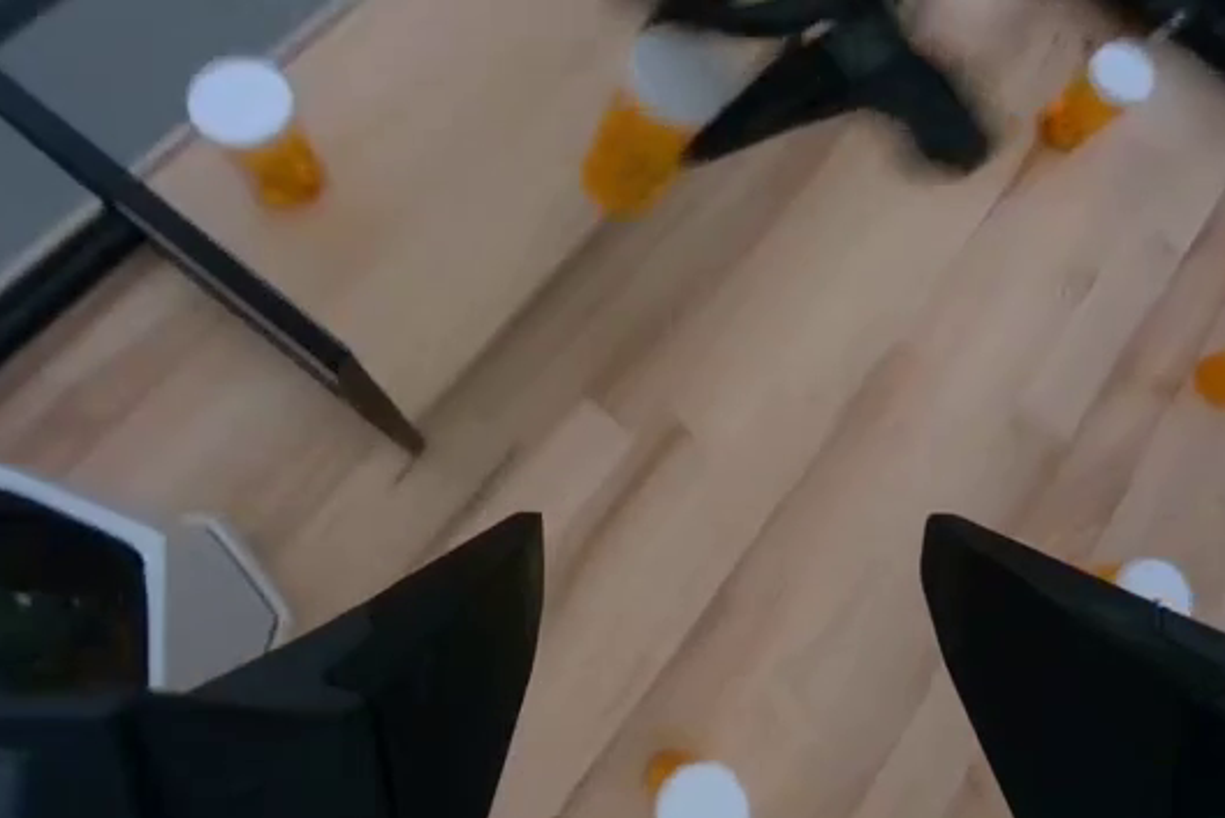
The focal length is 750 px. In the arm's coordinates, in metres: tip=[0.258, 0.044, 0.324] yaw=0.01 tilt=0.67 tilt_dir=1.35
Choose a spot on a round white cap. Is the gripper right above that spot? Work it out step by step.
Round white cap: pixel (241, 100)
Spot straight below the gripper: (590, 628)
Offset right in the picture ≈ -0.178 m
Offset up in the picture ≈ 0.230 m
Picture right, in the arm's axes = (cos(yaw), sin(yaw)) = (cos(0.01), sin(0.01)) = (1.000, 0.010)
Picture up, in the arm's axes = (-sin(yaw), cos(yaw)) = (-0.010, 1.000)
Move = offset right × picture right + offset up × picture up = -0.178 × (1.000, 0.010) + 0.230 × (-0.010, 1.000) = (-0.180, 0.228) m
New position = tip + move = (0.258, 0.044) + (-0.180, 0.228) = (0.078, 0.272) m
Length of the move = √((-0.180)² + 0.228²) = 0.290 m
Lined up (within 0.02 m)? 0.290 ≥ 0.02, so no
